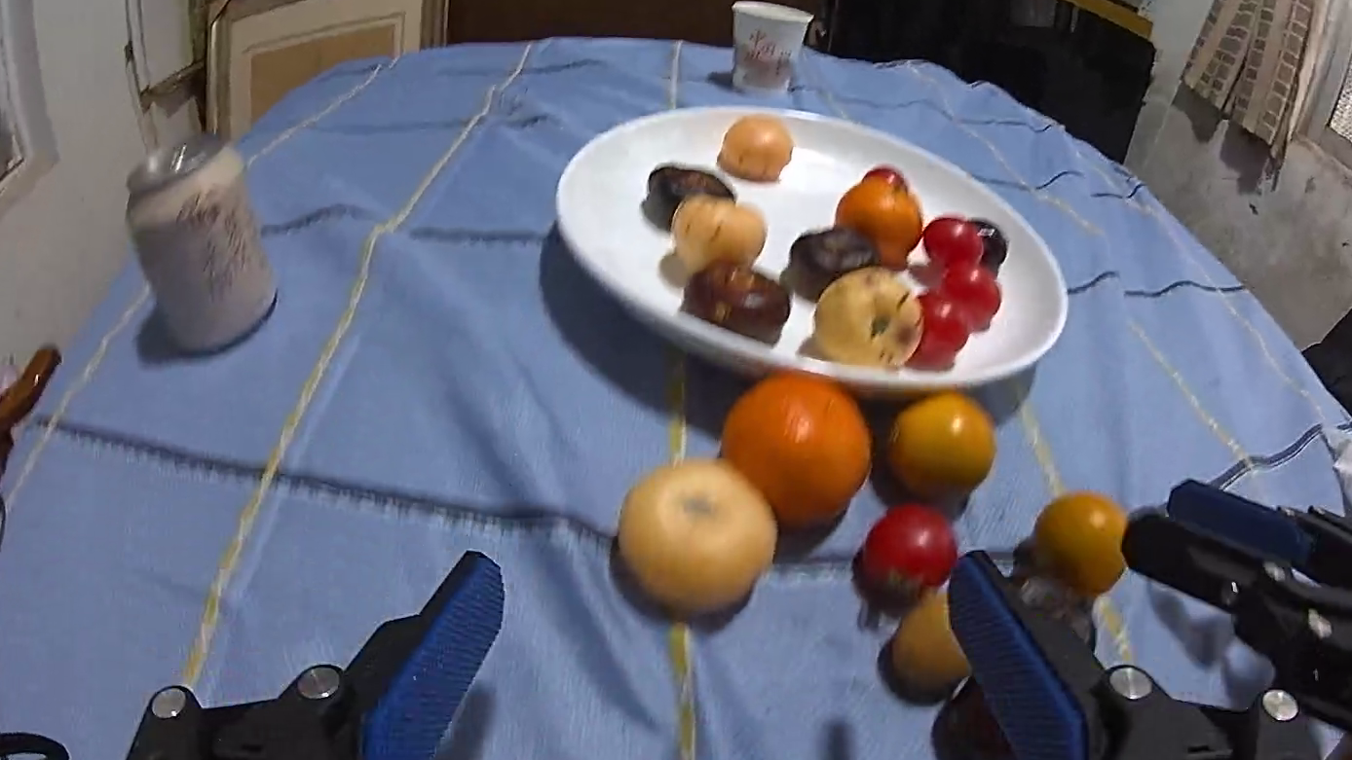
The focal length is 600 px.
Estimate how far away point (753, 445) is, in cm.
17.3
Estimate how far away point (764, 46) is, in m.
0.466
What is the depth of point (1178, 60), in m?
1.123
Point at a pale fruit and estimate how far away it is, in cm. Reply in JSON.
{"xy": [699, 534], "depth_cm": 15.3}
